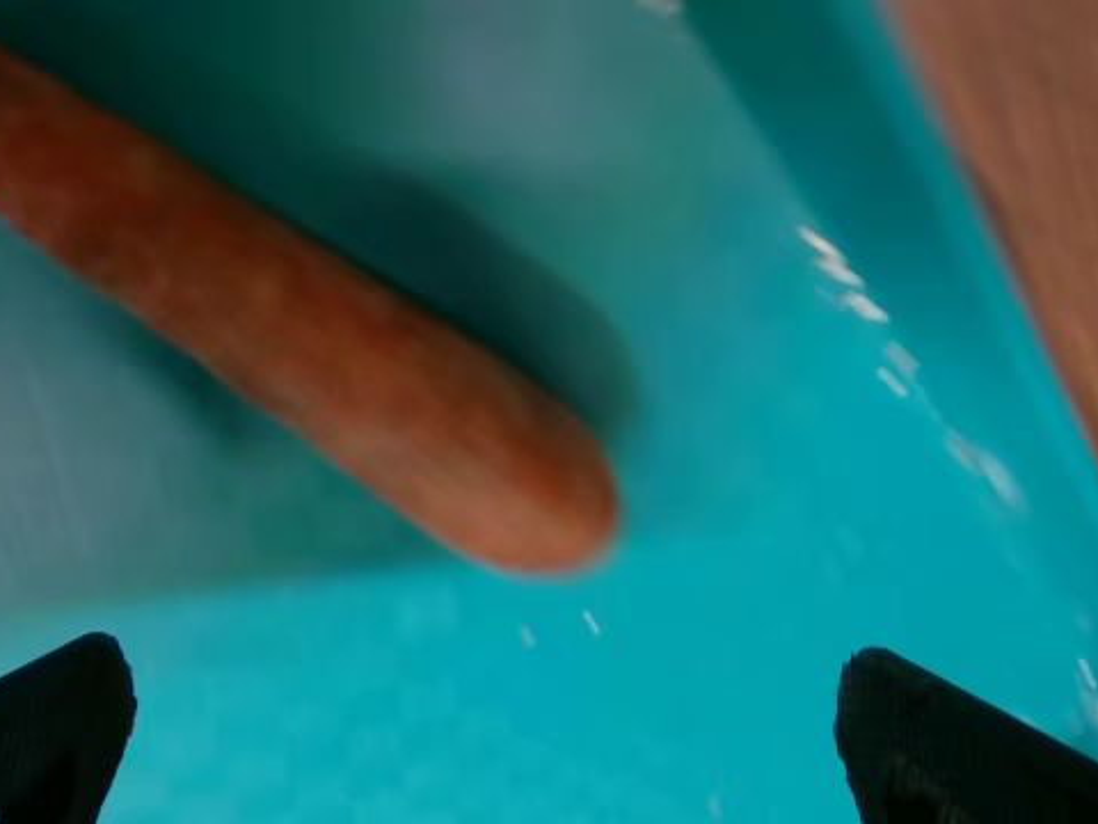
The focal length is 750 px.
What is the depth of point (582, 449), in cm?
11.0
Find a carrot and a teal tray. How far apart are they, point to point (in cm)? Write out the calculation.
Carrot: at (431, 422), depth: about 9.5 cm
Teal tray: at (646, 179), depth: about 11.2 cm
Gap in the image plane: about 4.8 cm
Depth gap = 11.2 - 9.5 = 1.7 cm
Straight-line distance = sqrt(gap in the image plane^2 + depth gap^2) = sqrt(4.8^2 + 1.7^2) = 5.1 cm
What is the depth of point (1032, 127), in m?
0.126
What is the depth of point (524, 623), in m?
0.155
